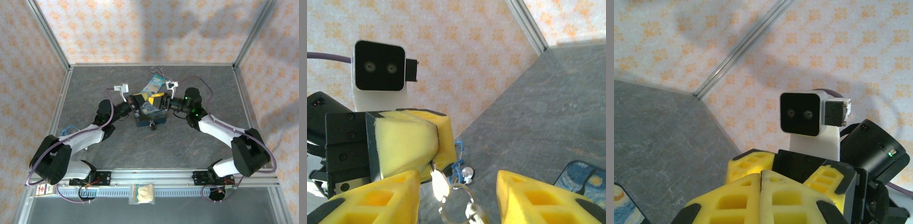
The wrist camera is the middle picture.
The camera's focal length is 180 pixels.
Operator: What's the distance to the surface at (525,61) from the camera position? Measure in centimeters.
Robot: Approx. 76.5 centimeters
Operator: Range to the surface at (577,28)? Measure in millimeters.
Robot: Approx. 573 millimeters
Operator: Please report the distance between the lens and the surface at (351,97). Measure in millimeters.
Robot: Approx. 624 millimeters
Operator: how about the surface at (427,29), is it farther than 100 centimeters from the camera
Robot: Nope
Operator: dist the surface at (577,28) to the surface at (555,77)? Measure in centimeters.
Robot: Approx. 18.9 centimeters
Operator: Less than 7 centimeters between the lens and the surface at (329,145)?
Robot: Nope
